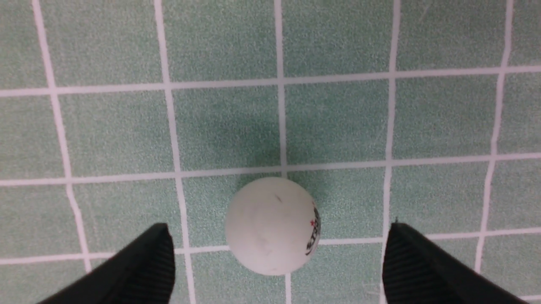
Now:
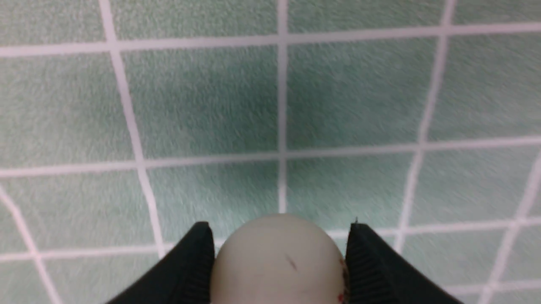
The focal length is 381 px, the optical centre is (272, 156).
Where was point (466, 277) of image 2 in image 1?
hidden
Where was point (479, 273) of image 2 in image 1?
hidden
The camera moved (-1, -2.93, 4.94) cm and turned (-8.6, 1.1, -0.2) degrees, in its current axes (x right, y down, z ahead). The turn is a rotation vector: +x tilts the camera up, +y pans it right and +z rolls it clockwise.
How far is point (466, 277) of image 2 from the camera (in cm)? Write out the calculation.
Same point in image 1: hidden, so can't triangulate
Depth ≈ 13.6 cm
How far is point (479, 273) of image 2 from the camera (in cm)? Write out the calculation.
Same point in image 1: hidden, so can't triangulate
Depth ≈ 13.5 cm
